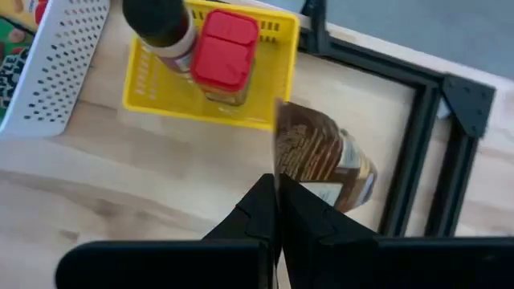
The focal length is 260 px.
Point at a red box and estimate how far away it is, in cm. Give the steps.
Pixel: (223, 55)
Edges: (195, 50), (252, 63)
Size in the image = √((252 - 195)² + (63 - 50)²) = 58 px
Physical size ≈ 4.8 cm
Depth = focal length · physical size / size in the image = 260 · 4.8 / 58 = 21.5 cm
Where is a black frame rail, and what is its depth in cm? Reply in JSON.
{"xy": [468, 95], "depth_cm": 28.6}
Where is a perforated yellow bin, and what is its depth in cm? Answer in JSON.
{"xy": [159, 93], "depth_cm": 28.7}
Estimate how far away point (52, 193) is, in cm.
29.0
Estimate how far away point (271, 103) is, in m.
0.296
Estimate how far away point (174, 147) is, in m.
0.296
